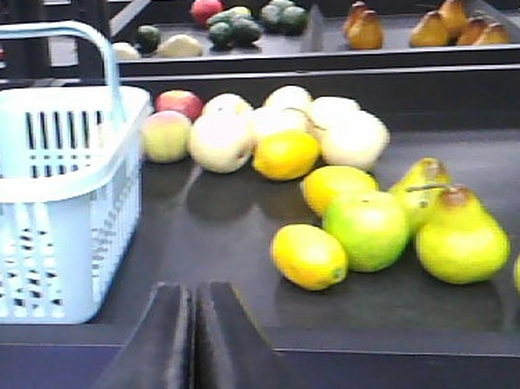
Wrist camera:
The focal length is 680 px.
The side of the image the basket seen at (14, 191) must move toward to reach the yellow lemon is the right.
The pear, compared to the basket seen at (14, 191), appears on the right side in the image.
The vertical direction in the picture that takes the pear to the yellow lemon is up.
